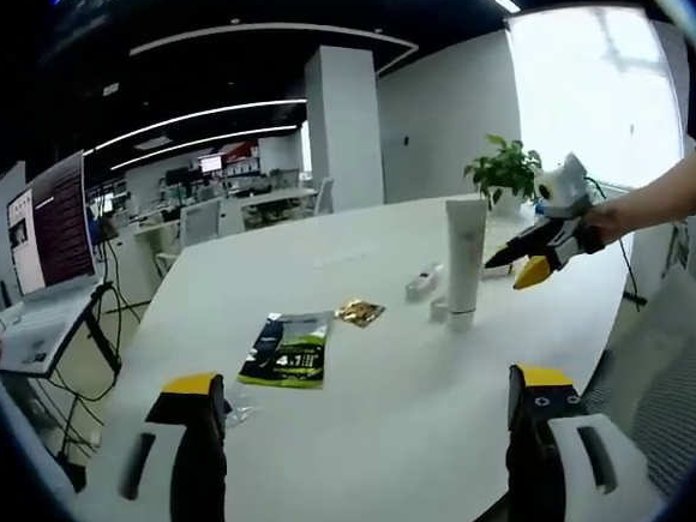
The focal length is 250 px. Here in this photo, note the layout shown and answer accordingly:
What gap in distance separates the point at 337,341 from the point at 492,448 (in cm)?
25.4

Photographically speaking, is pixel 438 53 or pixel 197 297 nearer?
pixel 197 297

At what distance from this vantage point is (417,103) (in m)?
3.016

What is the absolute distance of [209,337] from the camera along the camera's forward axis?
38.3 cm

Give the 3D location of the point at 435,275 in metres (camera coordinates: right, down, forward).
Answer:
(0.165, 0.028, 0.464)

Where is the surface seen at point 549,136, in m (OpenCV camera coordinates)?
(1.903, -1.195, 1.636)

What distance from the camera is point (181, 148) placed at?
478.6 centimetres

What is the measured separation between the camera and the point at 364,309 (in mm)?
428

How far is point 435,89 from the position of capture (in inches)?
104.62

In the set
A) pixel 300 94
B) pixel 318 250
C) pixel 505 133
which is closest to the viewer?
pixel 318 250

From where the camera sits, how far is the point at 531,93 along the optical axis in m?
1.606

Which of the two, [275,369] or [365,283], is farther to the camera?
[365,283]

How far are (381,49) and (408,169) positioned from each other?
1.974 meters

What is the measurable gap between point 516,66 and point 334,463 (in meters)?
3.139

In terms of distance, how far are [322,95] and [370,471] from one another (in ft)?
10.724

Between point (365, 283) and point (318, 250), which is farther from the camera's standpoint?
point (318, 250)

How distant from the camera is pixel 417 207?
4.028ft

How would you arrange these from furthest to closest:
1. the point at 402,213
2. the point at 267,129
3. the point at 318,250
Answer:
the point at 267,129 → the point at 402,213 → the point at 318,250

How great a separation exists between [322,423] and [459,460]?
144 millimetres

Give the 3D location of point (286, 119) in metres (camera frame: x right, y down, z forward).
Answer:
(-1.551, -3.398, 5.346)

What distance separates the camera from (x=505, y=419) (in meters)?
0.187

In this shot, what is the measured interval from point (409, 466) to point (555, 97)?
2.820 metres

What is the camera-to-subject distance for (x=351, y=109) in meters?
2.741
